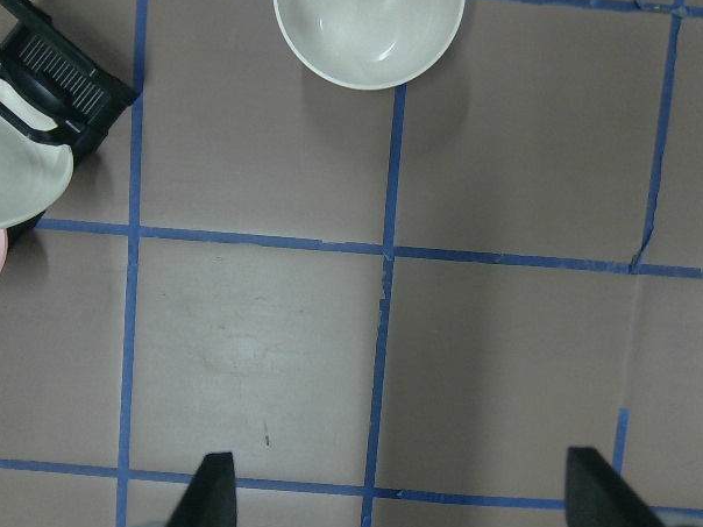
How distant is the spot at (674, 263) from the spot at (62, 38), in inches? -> 22.9in.
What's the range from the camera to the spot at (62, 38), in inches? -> 17.9in.
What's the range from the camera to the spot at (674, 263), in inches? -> 20.1in.
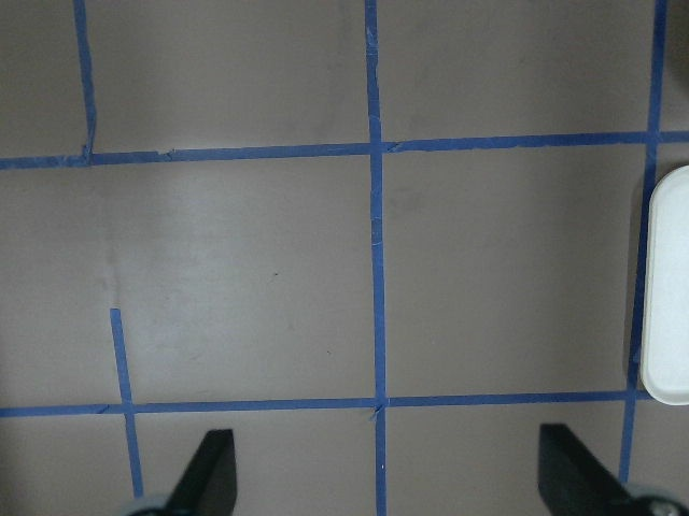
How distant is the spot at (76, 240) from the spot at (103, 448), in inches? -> 8.4in.
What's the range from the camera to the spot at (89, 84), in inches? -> 16.8in.
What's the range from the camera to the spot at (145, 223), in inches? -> 17.8in.
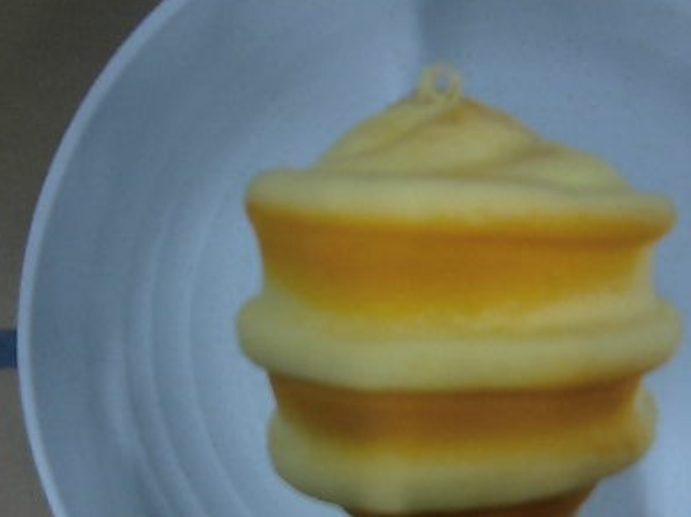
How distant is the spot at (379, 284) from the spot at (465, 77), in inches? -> 3.2in.
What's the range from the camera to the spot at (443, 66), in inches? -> 6.5in.
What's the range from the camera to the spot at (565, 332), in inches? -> 4.0in.
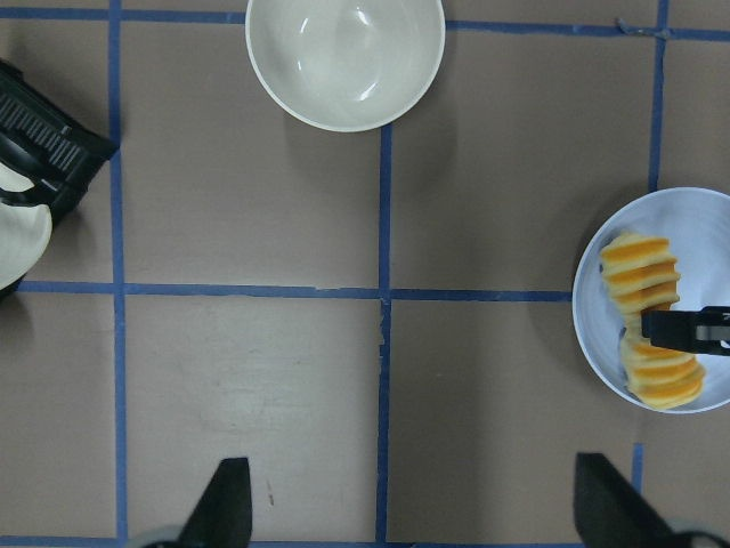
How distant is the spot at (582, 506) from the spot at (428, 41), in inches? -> 15.2in.
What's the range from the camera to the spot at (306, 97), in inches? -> 17.8in.
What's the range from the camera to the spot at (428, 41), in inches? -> 17.0in.
